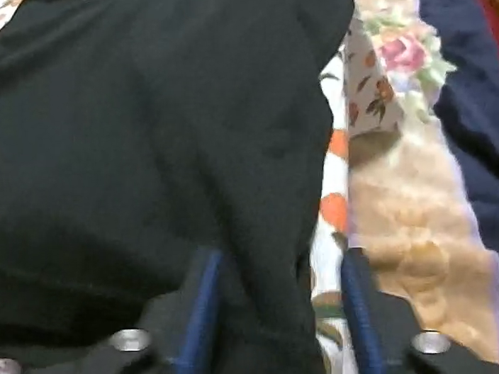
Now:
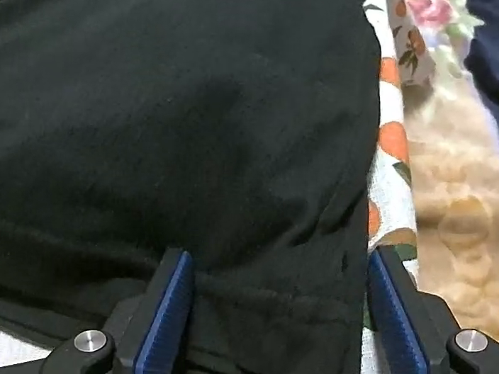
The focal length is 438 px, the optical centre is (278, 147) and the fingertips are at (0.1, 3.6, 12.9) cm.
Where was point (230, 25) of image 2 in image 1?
[197, 92]
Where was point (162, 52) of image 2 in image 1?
[139, 115]
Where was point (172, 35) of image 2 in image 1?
[147, 97]
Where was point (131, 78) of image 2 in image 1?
[107, 142]
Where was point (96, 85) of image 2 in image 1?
[77, 146]
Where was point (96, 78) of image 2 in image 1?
[76, 138]
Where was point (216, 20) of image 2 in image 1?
[185, 86]
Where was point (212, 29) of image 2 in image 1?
[181, 95]
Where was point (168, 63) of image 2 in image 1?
[144, 126]
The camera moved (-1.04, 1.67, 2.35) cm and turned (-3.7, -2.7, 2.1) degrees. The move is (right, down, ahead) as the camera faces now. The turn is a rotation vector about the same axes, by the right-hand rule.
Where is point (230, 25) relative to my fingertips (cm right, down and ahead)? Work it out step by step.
Same point in image 1: (197, 92)
Lens distortion: too large to triangulate
Depth by eye ≈ 17.0 cm
Right of the camera ≈ -1.9 cm
Down from the camera ≈ -4.9 cm
Offset = (right, down, depth) − fingertips = (-1.9, -4.9, 17.0) − (0.1, 3.6, 12.9) = (-2.0, -8.5, 4.1) cm
Between the fingers? no
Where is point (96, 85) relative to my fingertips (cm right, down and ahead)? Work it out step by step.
Same point in image 1: (77, 146)
Lens distortion: too large to triangulate
Depth by eye ≈ 14.2 cm
Right of the camera ≈ -6.3 cm
Down from the camera ≈ -2.2 cm
Offset = (right, down, depth) − fingertips = (-6.3, -2.2, 14.2) − (0.1, 3.6, 12.9) = (-6.4, -5.8, 1.3) cm
Between the fingers? no
